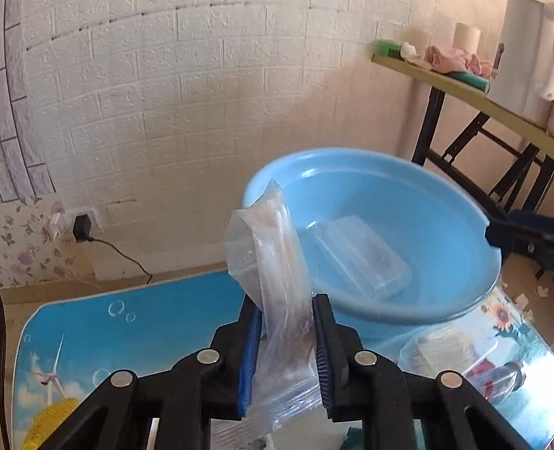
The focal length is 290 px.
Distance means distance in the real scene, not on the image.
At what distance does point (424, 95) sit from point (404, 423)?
3.083 ft

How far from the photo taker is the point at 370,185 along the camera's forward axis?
1.172 feet

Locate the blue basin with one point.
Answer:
(442, 303)

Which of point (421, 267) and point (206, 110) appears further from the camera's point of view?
point (206, 110)

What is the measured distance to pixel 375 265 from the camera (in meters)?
0.304

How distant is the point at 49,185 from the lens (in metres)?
0.600

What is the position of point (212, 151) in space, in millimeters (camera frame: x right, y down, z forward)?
(-164, -188, 703)

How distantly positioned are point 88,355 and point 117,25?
617 mm

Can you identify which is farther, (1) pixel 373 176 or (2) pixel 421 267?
(1) pixel 373 176

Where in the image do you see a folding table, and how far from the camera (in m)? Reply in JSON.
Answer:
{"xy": [508, 117], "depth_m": 0.324}

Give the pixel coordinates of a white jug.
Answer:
[525, 56]

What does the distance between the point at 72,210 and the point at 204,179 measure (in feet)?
1.334

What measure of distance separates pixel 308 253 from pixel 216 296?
0.112 metres

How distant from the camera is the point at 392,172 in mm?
346

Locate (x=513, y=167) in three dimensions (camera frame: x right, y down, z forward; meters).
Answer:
(0.557, -0.137, 0.499)

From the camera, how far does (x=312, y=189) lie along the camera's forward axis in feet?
1.129

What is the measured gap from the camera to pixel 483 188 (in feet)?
3.741

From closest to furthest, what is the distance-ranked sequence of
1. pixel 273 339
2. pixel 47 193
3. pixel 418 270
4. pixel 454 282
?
pixel 273 339 < pixel 454 282 < pixel 418 270 < pixel 47 193

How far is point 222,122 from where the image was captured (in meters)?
0.662

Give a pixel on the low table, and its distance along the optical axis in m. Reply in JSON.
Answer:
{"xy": [129, 326], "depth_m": 0.247}

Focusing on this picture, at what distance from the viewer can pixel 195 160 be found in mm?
705
